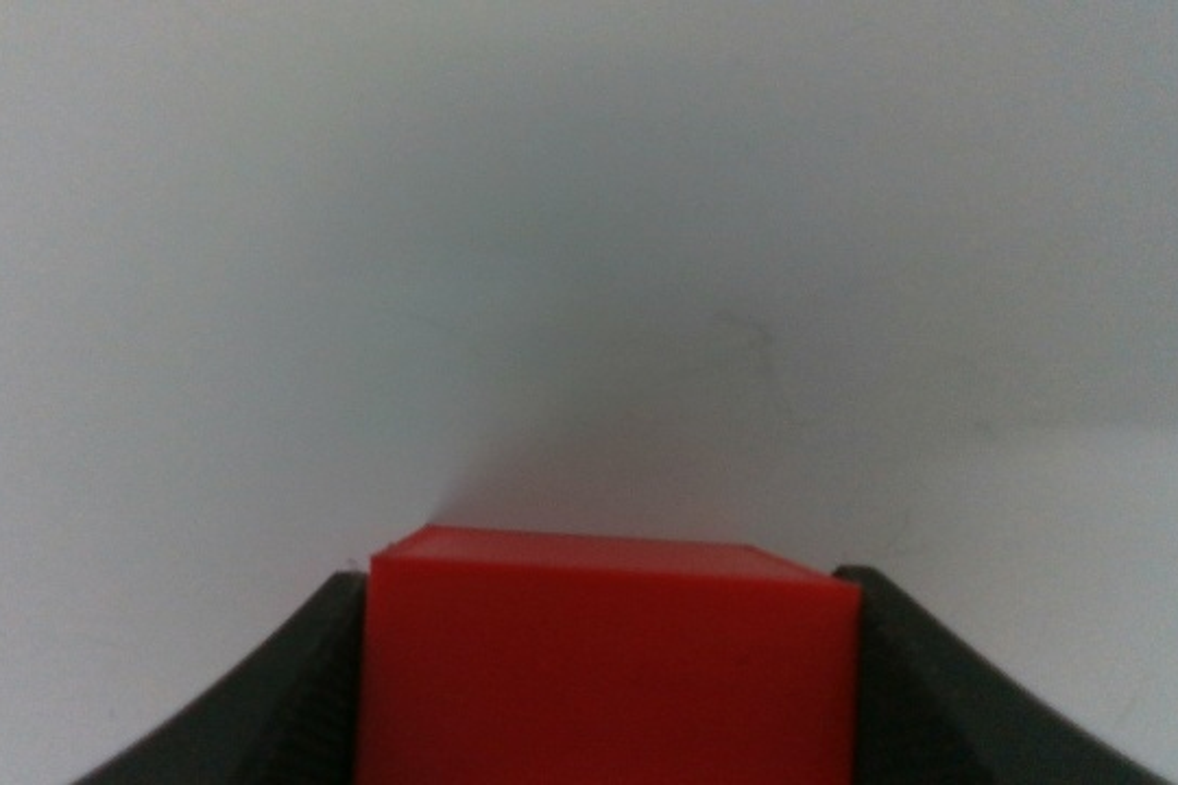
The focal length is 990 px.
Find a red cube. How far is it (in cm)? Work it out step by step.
Position in the image: (598, 661)
Edge pixels: (365, 653), (853, 672)
Size in the image = √((853 - 365)² + (672 - 653)²) = 488 px
Physical size ≈ 5.1 cm
Depth = focal length × physical size / size in the image = 990 × 5.1 / 488 = 10.3 cm
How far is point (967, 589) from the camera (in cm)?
14.9
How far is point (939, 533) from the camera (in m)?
0.149
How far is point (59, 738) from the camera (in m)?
0.138
